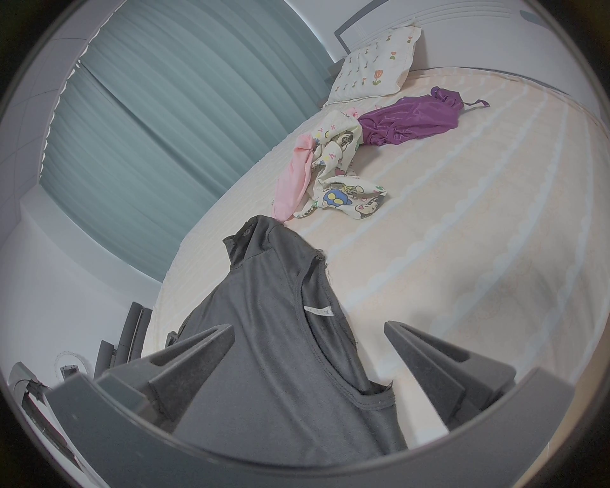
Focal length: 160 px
Q: Please give distance of pixel 334,276 from pixel 283,146. I need it in mm. Roughly is fine.
A: Approx. 919 millimeters.
Q: What distance separates pixel 220,247 from the camera, in mm? Roughly is fine.
A: Approx. 527 millimeters.
Q: Taking pixel 334,276 as the closer one, how much farther is pixel 191,195, in mm? Roughly is fine.
A: Approx. 1195 millimeters.
Q: How far is pixel 430,184 from me, looking through this camera, in mm? Roughly is fine.
A: Approx. 193 millimeters.
Q: Determine whether pixel 303,152 is located at a distance greater than 150 millimeters from the camera.
A: Yes.
